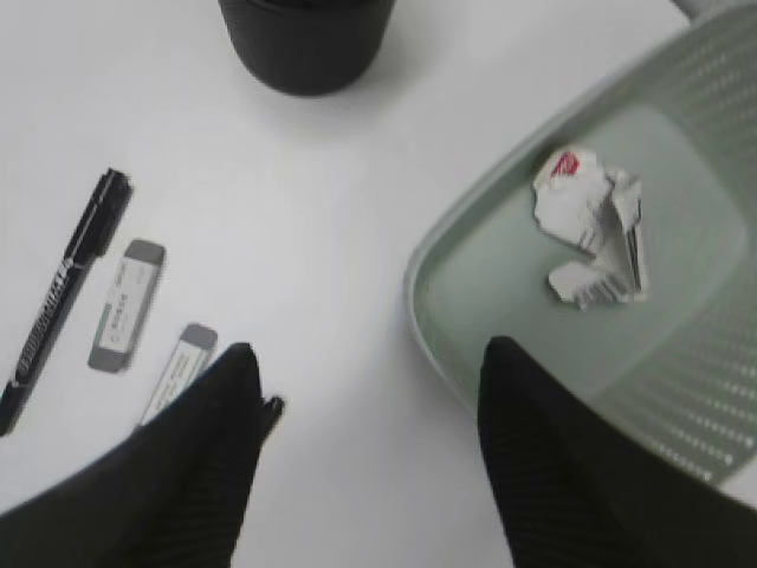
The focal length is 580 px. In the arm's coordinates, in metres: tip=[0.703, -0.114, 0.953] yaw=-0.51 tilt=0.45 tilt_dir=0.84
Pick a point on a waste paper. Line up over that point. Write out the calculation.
Waste paper: at (590, 228)
Spot straight below the gripper: (331, 315)
Error right in the image ~ 0.134 m
Error up in the image ~ 0.044 m
Image right, in the arm's axes = (cos(yaw), sin(yaw)) = (cos(-0.51), sin(-0.51)) = (0.873, -0.488)
Image up, in the arm's axes = (-sin(yaw), cos(yaw)) = (0.488, 0.873)
Move = error right * image right + error up * image up = 0.134 * (0.873, -0.488) + 0.044 * (0.488, 0.873) = (0.138, -0.027) m
Goal = tip + move = (0.703, -0.114) + (0.138, -0.027) = (0.841, -0.141) m
Length of the move = sqrt(0.138**2 + (-0.027)**2) = 0.141 m
Lined up already (within 0.02 m)? 0.141 >= 0.02, so no
